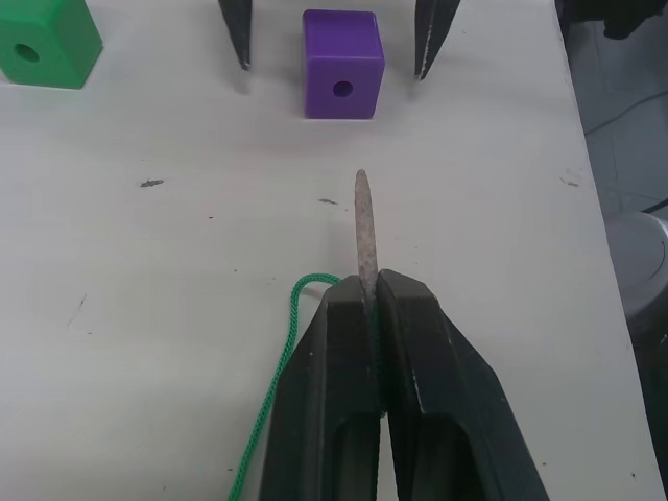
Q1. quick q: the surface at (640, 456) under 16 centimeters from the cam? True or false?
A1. true

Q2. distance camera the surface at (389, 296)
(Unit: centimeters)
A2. 8.1 centimeters

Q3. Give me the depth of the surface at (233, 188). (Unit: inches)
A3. 5.7 inches

